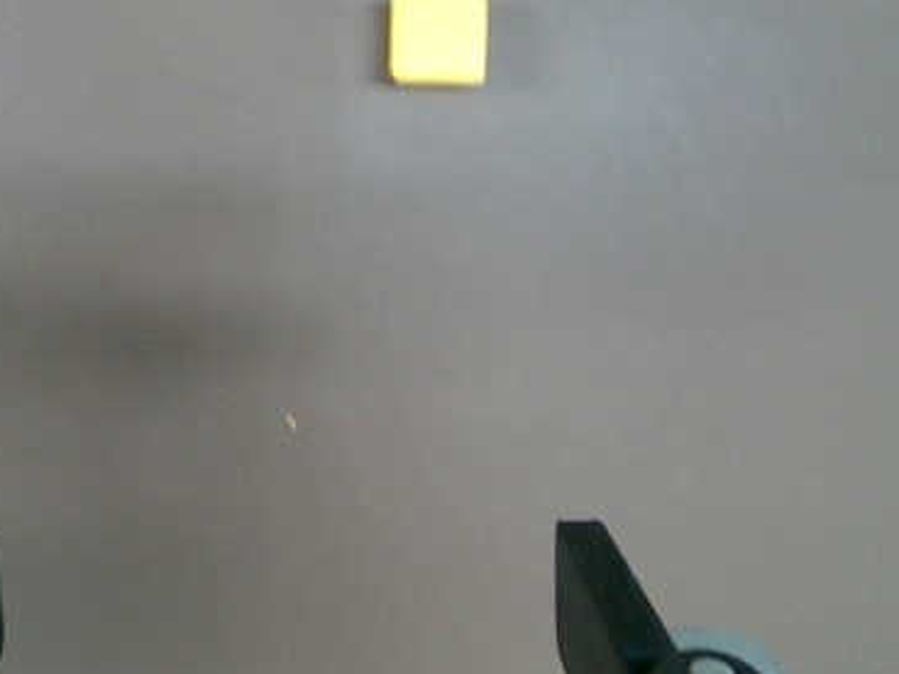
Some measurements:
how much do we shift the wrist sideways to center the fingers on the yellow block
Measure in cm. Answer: My estimate is 6.5 cm right.
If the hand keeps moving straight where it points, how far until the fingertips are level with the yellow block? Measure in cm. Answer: Around 36.1 cm to go.
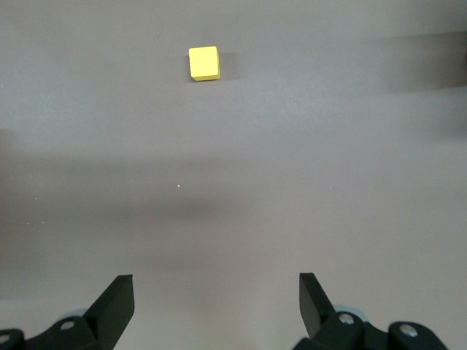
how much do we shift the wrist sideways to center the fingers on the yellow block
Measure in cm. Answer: My estimate is 3.9 cm left.
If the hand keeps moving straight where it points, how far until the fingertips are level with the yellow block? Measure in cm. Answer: Around 36.4 cm to go.
